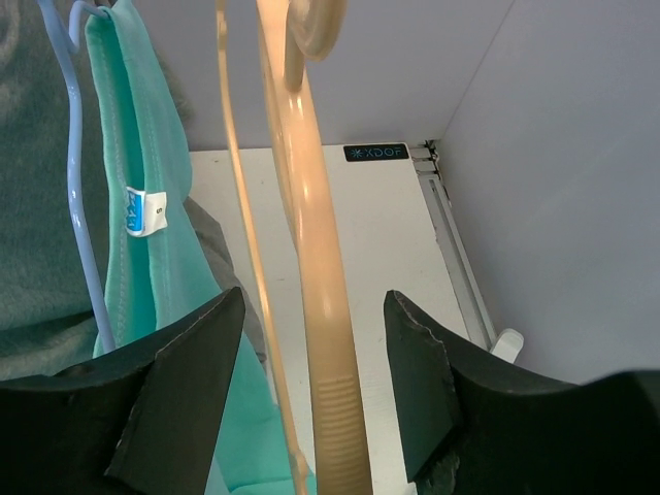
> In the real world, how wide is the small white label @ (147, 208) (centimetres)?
1.9 cm
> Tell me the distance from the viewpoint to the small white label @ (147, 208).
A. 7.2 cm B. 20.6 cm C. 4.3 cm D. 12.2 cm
B
